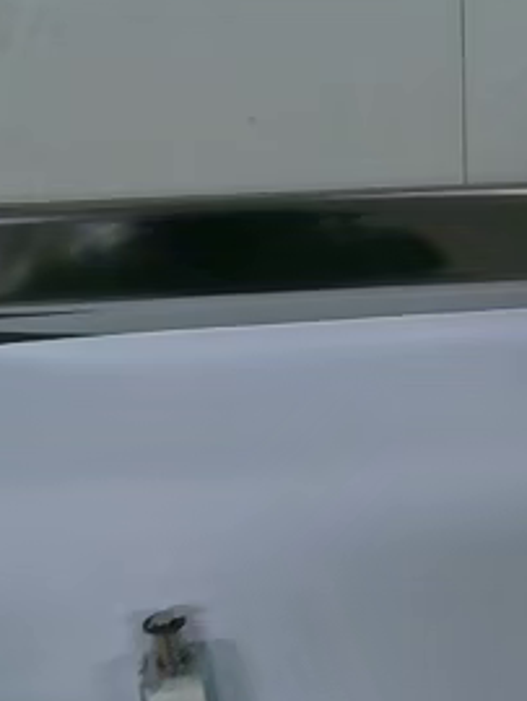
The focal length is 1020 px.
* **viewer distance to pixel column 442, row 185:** 0.154 m
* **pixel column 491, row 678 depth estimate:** 0.179 m
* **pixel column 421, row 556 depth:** 0.171 m
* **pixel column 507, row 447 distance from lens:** 0.166 m
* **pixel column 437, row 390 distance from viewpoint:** 0.163 m
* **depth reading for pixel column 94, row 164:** 0.152 m
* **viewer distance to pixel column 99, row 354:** 0.158 m
